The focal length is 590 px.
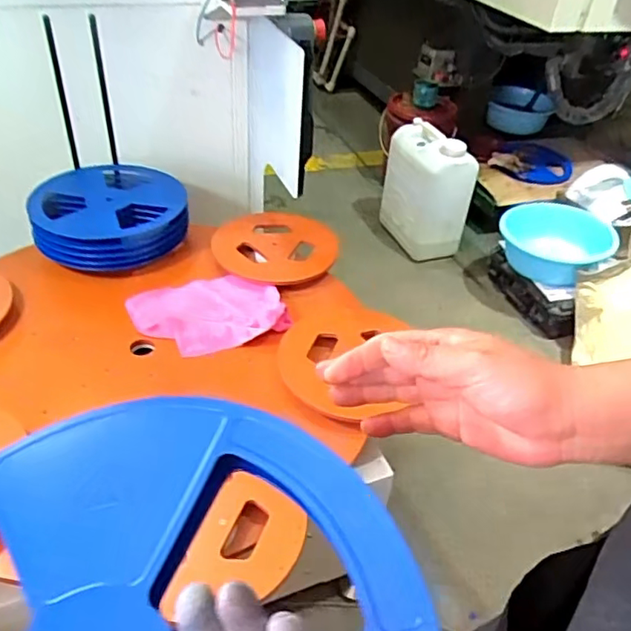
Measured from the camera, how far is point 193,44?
1.273 meters

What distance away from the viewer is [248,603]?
277 millimetres

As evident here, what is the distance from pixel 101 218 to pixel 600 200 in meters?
1.578

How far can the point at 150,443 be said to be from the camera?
37.0cm

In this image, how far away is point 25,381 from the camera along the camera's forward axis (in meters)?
0.972

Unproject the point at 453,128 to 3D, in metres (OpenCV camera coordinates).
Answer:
(0.503, -0.685, 2.163)

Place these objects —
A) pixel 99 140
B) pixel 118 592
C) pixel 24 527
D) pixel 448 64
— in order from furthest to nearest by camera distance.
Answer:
pixel 448 64 → pixel 99 140 → pixel 24 527 → pixel 118 592

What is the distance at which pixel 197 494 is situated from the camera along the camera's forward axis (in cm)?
33.0

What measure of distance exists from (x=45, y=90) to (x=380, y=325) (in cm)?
87.9

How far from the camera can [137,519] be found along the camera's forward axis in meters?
0.361

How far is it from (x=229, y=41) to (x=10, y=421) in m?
0.944

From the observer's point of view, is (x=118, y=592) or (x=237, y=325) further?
(x=237, y=325)

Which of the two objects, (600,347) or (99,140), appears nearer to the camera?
(99,140)

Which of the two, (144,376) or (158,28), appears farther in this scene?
(158,28)

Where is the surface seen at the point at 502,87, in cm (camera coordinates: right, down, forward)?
(77.2, -94.1, 244.8)

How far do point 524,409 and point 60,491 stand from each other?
0.279m

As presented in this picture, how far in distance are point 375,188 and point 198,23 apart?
4.088ft

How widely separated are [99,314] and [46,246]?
178 millimetres

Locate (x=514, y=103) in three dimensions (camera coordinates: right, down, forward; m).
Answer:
(0.825, -0.878, 2.451)

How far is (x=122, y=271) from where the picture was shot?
1.196 metres

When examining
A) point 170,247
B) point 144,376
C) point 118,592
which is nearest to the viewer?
point 118,592

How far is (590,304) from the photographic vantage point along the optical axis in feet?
5.551

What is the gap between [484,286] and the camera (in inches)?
80.18
